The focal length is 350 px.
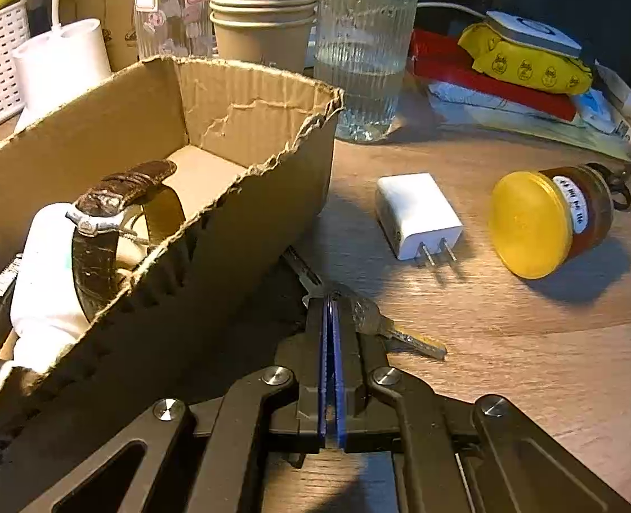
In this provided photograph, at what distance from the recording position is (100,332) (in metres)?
0.07

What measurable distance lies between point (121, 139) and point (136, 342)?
0.14 m

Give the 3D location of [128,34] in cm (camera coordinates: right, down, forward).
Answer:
(-17.9, -20.0, 24.1)

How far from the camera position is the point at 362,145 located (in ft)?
0.77

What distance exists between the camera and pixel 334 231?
0.606 ft

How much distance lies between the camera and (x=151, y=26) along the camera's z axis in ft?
0.59

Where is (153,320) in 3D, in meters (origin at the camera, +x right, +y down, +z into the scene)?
(-0.045, 0.019, 0.089)

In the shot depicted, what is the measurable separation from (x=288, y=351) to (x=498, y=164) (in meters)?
0.22

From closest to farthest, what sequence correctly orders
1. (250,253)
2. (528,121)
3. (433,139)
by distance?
1. (250,253)
2. (433,139)
3. (528,121)

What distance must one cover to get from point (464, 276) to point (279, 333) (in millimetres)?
99

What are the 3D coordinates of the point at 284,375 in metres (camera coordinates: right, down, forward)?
(-0.008, 0.030, 0.083)

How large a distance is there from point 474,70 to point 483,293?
21.9 cm

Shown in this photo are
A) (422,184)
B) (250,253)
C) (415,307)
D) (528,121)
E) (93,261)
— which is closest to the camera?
(93,261)

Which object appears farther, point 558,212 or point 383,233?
point 383,233

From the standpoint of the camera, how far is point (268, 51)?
0.19 metres

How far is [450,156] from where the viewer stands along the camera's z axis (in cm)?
23.5

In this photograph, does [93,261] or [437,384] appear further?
[437,384]

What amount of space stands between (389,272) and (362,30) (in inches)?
5.52

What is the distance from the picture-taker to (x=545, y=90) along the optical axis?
0.834 ft

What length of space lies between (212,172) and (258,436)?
16.9cm

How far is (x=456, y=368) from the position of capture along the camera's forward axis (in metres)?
0.14

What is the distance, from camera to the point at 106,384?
7.9 cm

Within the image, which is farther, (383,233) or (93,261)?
(383,233)
